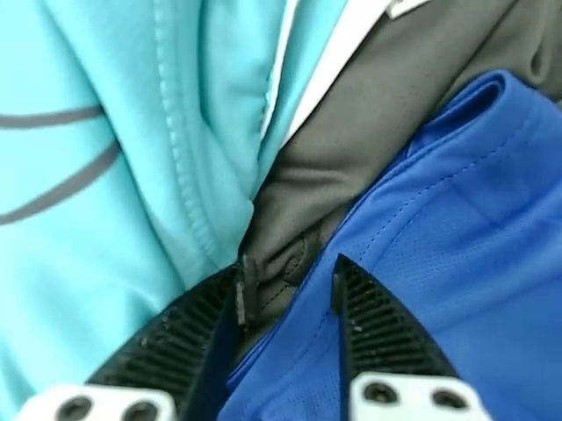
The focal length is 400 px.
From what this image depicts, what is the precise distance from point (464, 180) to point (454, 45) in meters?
0.040

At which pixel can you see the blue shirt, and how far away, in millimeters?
(457,263), 134 millimeters

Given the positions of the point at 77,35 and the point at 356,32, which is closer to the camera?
the point at 77,35

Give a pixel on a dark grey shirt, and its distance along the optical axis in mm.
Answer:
(370, 114), 115 mm

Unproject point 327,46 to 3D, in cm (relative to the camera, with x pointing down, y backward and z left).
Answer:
(-4.1, -10.3, -1.5)

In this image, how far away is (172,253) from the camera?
0.094 meters

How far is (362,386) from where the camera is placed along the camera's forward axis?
0.075 meters

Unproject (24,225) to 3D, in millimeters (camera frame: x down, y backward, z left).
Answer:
(4, -82, 51)

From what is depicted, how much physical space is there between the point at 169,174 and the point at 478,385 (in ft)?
0.448

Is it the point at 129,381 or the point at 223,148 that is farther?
the point at 223,148

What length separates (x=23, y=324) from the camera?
9.0 cm

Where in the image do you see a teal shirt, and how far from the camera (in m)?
(105, 175), 0.080 m

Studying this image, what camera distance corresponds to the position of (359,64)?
110 millimetres

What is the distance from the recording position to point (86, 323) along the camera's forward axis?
93 mm

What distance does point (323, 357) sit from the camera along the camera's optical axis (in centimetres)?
13.5

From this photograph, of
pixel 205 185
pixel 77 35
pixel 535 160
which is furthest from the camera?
pixel 535 160

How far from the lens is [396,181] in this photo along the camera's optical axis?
11.8cm

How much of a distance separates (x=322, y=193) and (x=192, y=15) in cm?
6.6

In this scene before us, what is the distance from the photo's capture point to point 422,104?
11.4 centimetres

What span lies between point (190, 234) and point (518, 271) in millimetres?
110
